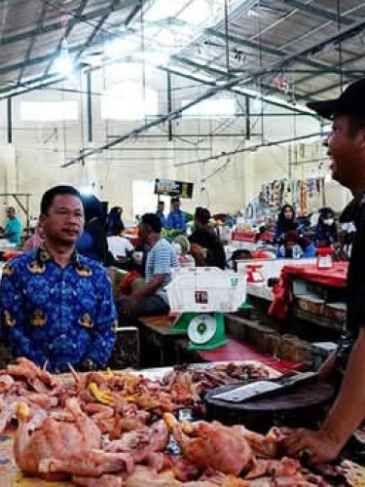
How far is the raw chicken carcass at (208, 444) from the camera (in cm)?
191.8
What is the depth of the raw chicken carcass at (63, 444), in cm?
198.5
